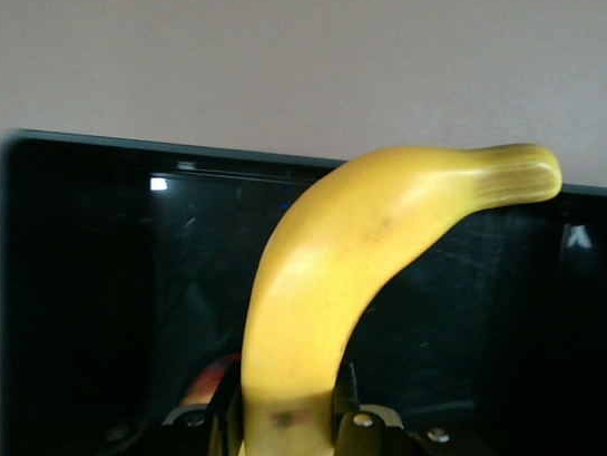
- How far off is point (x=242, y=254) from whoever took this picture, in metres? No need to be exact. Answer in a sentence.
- Measured from the camera, point (x=242, y=254) is 0.29 m away.
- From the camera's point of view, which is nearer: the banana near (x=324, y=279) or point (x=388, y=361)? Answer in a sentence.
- Looking at the banana near (x=324, y=279) and point (x=388, y=361), the camera sits closer to the banana near (x=324, y=279).
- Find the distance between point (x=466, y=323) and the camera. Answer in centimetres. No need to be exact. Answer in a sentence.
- Point (x=466, y=323) is at a depth of 29 cm.
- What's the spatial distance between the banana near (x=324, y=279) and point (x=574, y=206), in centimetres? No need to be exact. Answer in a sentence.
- Taking depth into account, the banana near (x=324, y=279) and point (x=574, y=206) are 18 cm apart.
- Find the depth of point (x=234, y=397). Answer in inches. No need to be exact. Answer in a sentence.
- The distance from the camera to point (x=234, y=397) is 5 in.
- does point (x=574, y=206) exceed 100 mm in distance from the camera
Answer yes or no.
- yes
